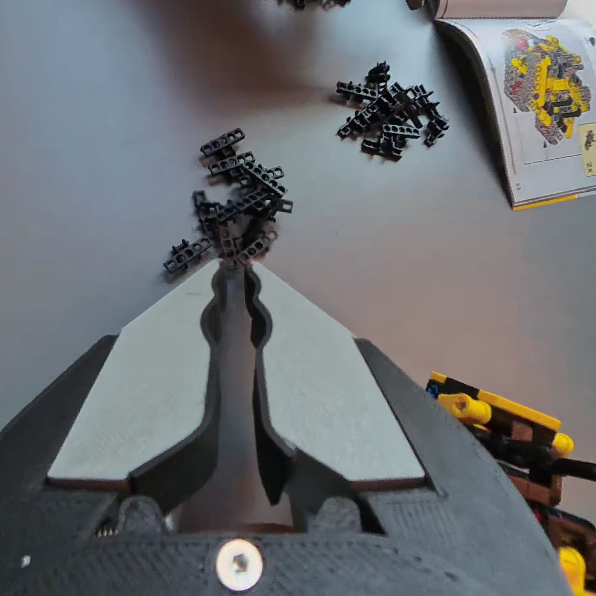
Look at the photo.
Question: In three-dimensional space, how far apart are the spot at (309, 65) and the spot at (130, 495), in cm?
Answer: 20.4 centimetres

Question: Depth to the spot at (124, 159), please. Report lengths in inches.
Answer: 5.8 inches

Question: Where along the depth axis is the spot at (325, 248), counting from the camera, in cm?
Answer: 17.4 centimetres

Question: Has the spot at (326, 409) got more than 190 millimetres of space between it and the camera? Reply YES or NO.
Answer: NO

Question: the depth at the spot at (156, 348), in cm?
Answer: 8.7 centimetres

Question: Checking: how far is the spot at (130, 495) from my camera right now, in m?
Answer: 0.059 metres

